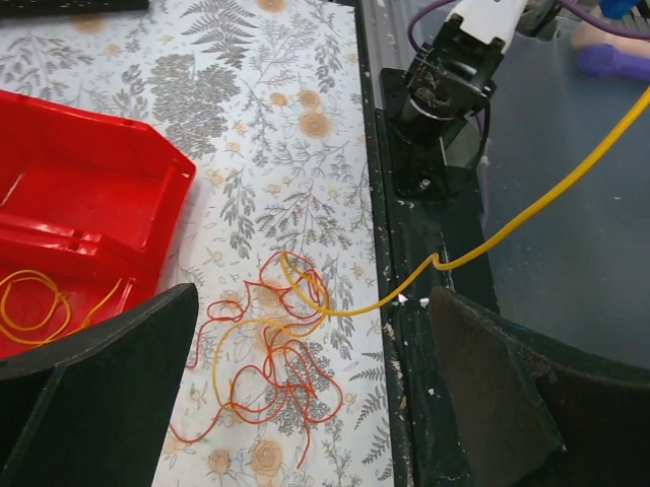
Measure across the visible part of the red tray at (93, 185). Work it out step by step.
Physical size ≈ 16.0 cm
Edges: (61, 289), (101, 114)
Size in the image = √((101 - 61)² + (289 - 114)²) = 180 px
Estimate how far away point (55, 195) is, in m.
0.39
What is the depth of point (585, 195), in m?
0.54
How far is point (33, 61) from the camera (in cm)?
44.4
